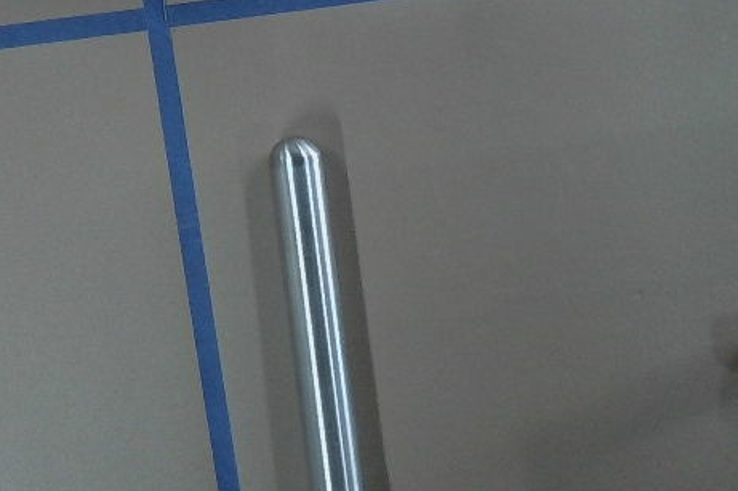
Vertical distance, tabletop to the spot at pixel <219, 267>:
0.0 centimetres
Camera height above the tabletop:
33.1 centimetres
